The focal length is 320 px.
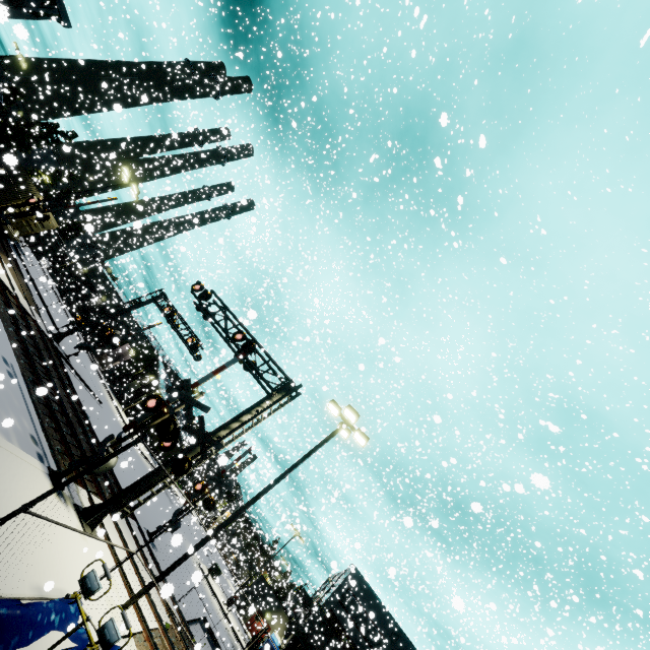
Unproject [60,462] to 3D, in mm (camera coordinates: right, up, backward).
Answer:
(-10252, -5333, -12594)

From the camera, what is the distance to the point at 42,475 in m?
9.81

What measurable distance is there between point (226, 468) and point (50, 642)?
1620 cm

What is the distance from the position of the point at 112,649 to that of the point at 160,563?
12.7 m

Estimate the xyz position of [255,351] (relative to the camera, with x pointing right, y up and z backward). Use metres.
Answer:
(-3.40, -1.32, -15.88)

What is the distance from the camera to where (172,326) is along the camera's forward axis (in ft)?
93.2

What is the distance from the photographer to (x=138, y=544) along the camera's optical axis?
15.4 m

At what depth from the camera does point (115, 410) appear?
4169 centimetres

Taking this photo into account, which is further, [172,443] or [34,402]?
[34,402]

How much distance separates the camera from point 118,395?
52.7m

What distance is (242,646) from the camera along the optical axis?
102ft

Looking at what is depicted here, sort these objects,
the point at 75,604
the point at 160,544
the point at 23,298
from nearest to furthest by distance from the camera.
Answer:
the point at 75,604
the point at 160,544
the point at 23,298

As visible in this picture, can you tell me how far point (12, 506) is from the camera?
7.43 metres

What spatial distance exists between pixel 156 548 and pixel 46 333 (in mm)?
16879

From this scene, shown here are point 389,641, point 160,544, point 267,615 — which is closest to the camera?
point 160,544

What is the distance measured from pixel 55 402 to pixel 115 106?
16.7m

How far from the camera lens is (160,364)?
174 ft

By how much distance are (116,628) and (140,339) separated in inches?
2248

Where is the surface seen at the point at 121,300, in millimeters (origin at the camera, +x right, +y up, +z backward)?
(-36889, 4508, -58875)

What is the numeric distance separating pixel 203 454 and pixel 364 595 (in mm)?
45340

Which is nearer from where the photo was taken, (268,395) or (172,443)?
(172,443)

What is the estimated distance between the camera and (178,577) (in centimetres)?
2025

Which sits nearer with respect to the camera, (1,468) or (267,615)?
(1,468)
